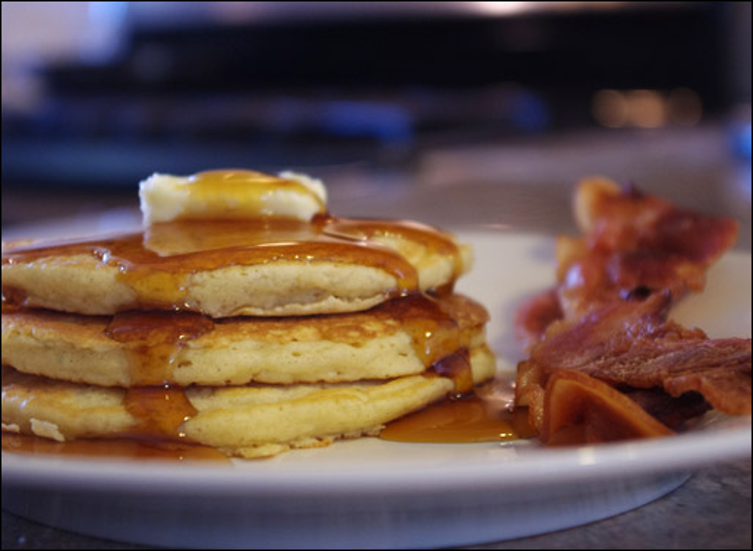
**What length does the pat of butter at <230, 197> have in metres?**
Approximately 0.040 metres.

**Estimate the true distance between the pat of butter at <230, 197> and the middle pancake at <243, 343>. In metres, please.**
approx 0.038 metres

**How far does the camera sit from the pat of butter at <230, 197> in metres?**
0.293 metres.

